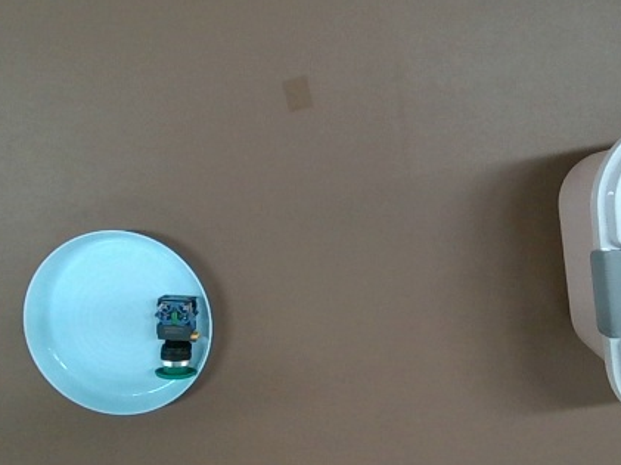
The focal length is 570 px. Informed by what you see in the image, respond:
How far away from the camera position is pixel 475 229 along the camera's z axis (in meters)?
0.55

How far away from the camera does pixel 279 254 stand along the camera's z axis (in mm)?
558

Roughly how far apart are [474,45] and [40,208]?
44.0cm

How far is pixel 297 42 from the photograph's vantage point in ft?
1.77

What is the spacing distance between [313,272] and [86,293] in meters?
0.23

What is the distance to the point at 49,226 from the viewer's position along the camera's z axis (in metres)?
0.56

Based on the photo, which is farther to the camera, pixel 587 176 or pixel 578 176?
pixel 578 176

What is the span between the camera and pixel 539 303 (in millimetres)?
556

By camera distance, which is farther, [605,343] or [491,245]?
[491,245]

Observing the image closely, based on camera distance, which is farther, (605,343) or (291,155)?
(291,155)

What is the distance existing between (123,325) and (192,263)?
0.10 m

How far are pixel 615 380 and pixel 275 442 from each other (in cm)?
32.6

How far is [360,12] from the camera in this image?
53.7 cm

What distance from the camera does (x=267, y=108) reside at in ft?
1.79

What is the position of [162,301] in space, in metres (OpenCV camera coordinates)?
(-0.139, 0.066, 0.537)

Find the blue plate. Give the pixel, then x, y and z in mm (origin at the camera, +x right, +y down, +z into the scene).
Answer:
(101, 329), at (-210, 98, 567)

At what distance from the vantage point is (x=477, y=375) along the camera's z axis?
0.56 m

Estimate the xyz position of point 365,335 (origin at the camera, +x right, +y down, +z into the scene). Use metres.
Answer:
(0.054, 0.103, 0.563)
